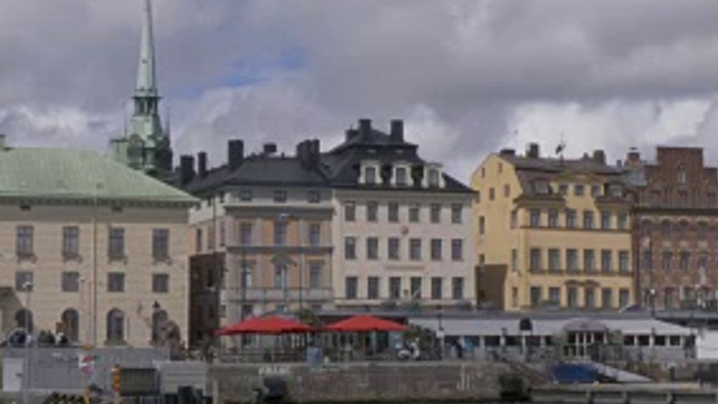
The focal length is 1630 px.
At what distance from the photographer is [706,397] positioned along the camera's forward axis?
79174 mm

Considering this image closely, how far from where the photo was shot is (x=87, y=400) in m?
60.1

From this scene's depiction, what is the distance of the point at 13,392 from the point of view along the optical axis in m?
68.0

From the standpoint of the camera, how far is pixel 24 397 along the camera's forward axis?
204 ft

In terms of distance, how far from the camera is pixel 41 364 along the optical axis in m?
78.1
